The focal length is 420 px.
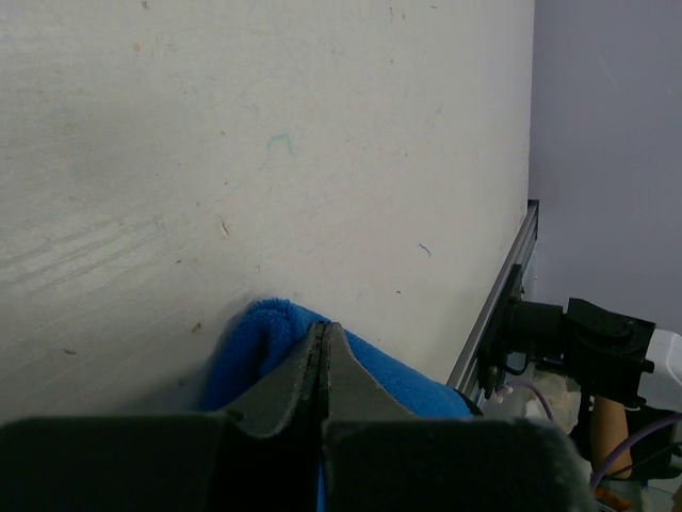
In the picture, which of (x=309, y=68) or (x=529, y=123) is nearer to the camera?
(x=309, y=68)

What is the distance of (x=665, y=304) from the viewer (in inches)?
26.97

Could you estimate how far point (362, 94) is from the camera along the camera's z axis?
0.180 meters

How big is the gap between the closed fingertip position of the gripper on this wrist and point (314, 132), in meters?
0.071

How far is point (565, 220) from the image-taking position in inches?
27.66

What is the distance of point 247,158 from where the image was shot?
4.95 inches

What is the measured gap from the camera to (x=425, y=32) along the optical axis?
0.234m

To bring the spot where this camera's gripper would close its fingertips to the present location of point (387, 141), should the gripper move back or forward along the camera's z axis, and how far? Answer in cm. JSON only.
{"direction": "forward", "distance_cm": 5.7}

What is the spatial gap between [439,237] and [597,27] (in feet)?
1.618

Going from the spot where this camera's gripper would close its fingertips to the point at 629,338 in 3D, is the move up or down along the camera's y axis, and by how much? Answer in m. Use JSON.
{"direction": "down", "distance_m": 0.054}

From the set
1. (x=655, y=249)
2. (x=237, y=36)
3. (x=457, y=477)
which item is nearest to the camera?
(x=457, y=477)

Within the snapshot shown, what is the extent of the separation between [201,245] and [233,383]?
0.138ft

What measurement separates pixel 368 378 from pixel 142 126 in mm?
78

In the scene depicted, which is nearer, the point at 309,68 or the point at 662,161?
the point at 309,68

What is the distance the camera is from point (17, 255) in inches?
3.03

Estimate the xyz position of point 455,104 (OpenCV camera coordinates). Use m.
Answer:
(0.076, -0.110, 0.293)

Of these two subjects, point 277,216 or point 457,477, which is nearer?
point 457,477

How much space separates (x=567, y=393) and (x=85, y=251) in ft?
3.369

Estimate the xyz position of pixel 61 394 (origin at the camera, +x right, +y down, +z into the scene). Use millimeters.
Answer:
(-60, 28, 86)

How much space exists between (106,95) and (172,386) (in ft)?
0.238

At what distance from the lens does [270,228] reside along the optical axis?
0.451ft

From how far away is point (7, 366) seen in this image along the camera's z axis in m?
0.078

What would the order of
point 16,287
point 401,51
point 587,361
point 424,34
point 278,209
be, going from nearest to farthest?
point 16,287, point 278,209, point 401,51, point 424,34, point 587,361

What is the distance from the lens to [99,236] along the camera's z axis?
90 mm

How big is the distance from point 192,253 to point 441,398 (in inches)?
4.78

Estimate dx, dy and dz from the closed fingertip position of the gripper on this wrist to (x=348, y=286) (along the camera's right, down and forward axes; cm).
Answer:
(0.9, -1.2, 3.8)

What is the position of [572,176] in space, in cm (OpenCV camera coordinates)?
(36.3, -13.4, 66.5)
